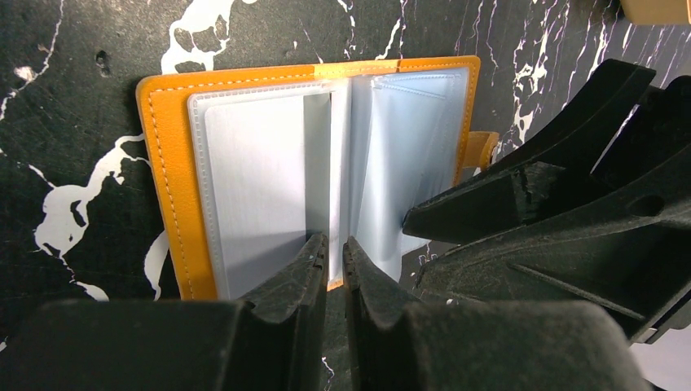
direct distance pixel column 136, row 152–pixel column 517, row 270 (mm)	138
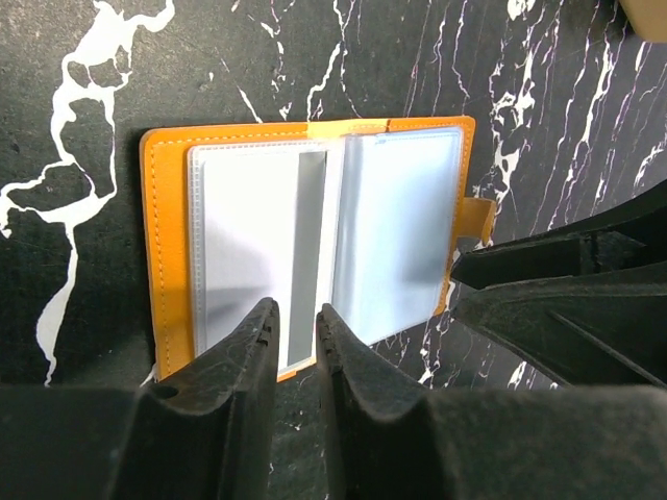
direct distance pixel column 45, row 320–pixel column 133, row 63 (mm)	76
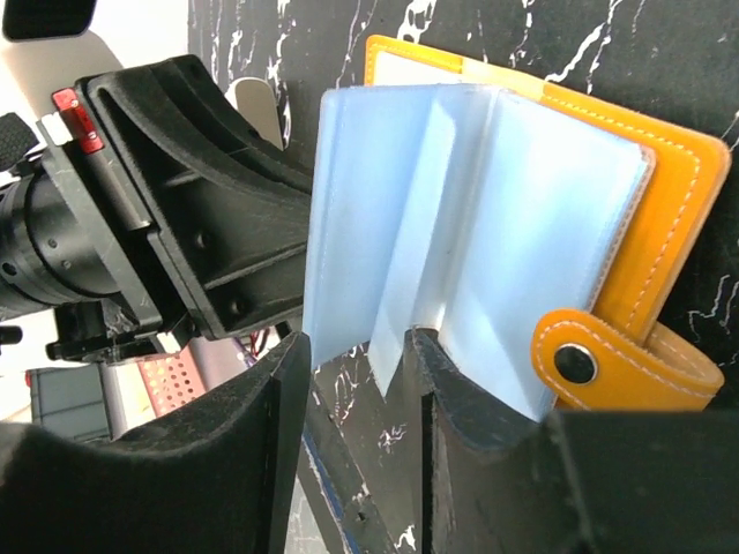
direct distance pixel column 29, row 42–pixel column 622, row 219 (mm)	184
